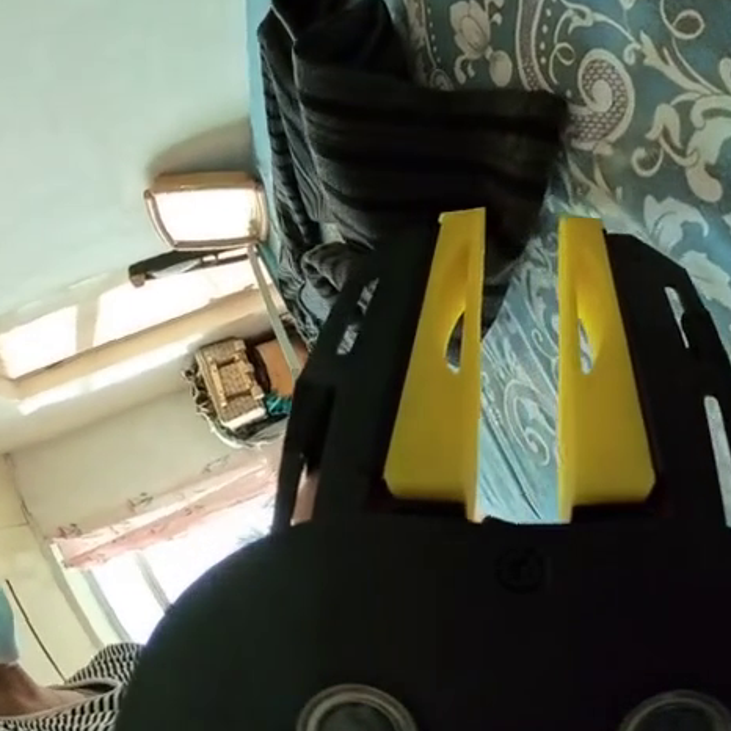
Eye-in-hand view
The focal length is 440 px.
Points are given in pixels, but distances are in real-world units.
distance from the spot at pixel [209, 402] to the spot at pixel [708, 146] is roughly 3.165 m
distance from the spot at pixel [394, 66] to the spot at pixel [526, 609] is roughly 0.287 m
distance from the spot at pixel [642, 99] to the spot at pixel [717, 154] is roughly 0.037 m
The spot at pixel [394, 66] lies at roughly 0.237 m from the camera.
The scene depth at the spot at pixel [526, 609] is 0.049 m.
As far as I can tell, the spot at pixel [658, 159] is 0.118 m from the camera.
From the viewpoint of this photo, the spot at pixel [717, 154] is 0.096 m away.
